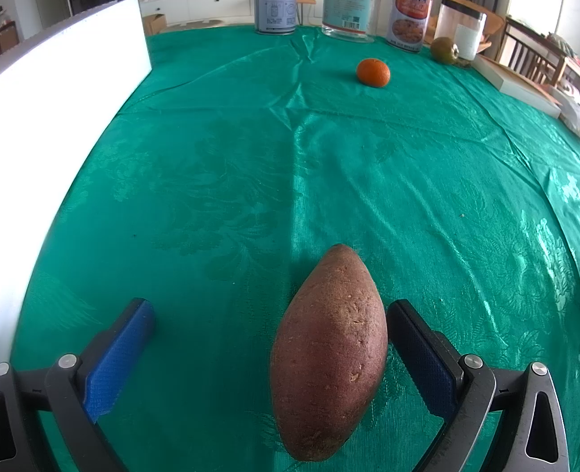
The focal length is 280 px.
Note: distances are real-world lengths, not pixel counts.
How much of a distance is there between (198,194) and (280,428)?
123 millimetres

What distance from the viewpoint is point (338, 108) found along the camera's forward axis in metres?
0.21

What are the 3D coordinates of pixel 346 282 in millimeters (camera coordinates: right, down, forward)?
(19, 16, 93)

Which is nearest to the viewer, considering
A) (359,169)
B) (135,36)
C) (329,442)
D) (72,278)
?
(329,442)

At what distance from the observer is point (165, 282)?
0.384 feet

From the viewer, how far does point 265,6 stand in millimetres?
292

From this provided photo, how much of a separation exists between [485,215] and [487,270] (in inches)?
1.75

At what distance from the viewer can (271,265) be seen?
0.413 ft

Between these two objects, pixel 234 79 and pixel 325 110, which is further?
pixel 234 79

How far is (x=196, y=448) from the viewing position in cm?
7.9

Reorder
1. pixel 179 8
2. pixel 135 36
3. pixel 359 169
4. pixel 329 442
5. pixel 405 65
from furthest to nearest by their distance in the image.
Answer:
pixel 179 8
pixel 405 65
pixel 135 36
pixel 359 169
pixel 329 442

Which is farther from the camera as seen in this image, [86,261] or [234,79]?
[234,79]

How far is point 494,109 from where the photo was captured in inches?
10.20

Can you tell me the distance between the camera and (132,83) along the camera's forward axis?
0.21 metres

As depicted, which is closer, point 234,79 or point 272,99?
point 272,99

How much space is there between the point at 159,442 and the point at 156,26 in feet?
9.03

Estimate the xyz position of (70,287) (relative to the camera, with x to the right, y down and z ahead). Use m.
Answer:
(-0.113, 0.029, 0.109)

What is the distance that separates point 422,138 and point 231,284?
0.593ft

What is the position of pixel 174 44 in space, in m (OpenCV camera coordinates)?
(-0.166, -0.282, 0.308)

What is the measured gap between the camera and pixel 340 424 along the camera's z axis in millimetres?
66

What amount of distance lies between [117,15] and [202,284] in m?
0.25

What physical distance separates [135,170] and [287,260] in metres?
0.12

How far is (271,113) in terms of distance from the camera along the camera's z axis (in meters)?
0.20
